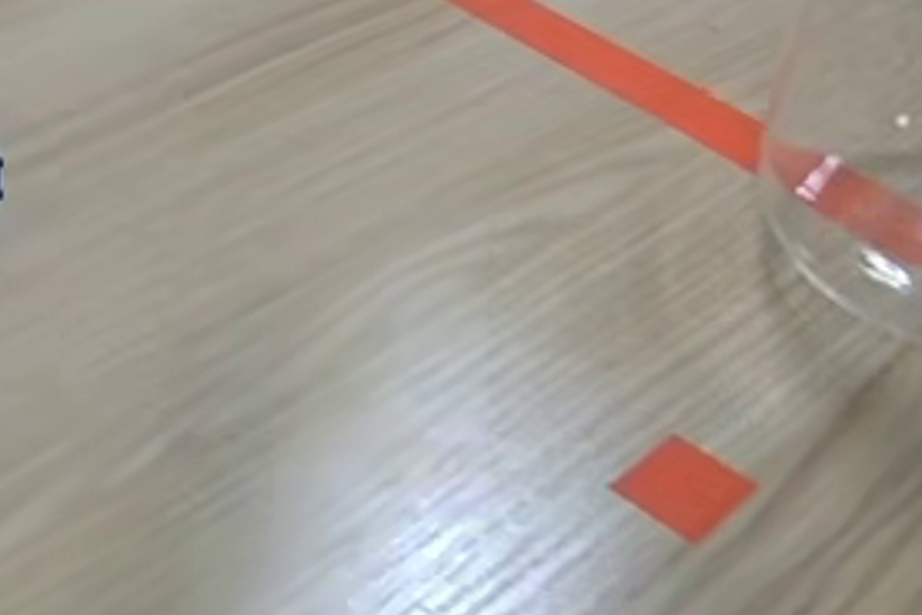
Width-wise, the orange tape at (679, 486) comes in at 2.0 cm.
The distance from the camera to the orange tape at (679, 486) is 24.6 cm.
